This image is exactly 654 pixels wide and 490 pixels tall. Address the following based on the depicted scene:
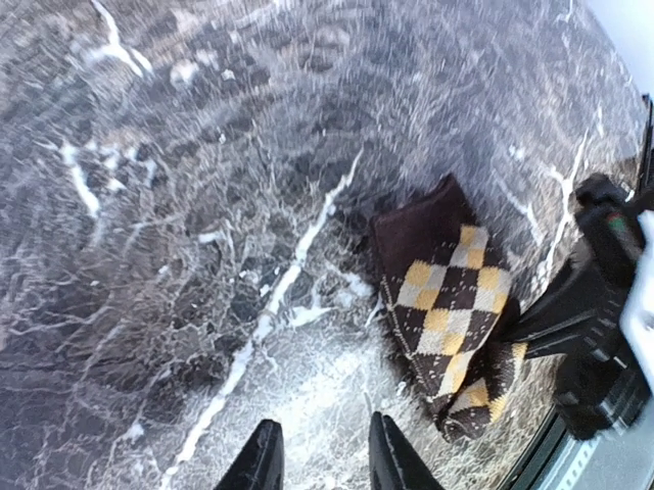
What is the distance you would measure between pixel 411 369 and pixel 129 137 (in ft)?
0.590

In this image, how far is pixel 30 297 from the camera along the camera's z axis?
116 mm

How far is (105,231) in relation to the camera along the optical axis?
0.131 m

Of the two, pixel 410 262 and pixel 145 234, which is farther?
pixel 410 262

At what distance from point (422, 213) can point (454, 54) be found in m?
0.132

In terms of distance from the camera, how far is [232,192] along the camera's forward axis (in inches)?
5.96

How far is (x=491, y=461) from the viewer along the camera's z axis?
0.190 meters

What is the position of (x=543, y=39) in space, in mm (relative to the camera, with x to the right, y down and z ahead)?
(231, -213, 265)

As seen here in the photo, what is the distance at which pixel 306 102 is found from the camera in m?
0.168

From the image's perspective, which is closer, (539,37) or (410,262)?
(410,262)

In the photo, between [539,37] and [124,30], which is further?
[539,37]

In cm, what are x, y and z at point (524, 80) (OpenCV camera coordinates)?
(17.5, -14.0, 23.8)

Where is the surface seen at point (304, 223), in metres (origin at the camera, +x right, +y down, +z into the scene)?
(-0.007, -0.011, 0.161)

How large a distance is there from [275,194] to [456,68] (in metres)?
0.160

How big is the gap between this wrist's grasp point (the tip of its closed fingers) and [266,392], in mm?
62

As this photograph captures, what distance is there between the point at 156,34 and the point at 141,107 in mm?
45

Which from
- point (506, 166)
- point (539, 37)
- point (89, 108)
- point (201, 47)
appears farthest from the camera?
point (539, 37)

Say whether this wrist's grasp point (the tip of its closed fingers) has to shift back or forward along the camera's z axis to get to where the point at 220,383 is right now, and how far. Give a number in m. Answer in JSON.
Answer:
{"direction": "forward", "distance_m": 0.049}

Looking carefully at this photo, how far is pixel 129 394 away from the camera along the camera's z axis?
127mm

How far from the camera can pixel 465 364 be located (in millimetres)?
164

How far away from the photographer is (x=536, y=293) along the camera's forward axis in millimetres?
214

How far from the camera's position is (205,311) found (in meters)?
0.143

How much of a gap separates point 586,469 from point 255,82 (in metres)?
0.438

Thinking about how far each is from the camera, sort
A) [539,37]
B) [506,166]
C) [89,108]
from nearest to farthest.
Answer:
[89,108]
[506,166]
[539,37]

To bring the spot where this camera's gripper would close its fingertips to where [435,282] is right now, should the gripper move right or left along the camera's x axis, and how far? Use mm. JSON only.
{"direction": "right", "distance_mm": 55}

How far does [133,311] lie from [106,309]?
0.012 metres

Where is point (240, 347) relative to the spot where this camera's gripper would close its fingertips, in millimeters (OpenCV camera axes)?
(-36, -10, 54)
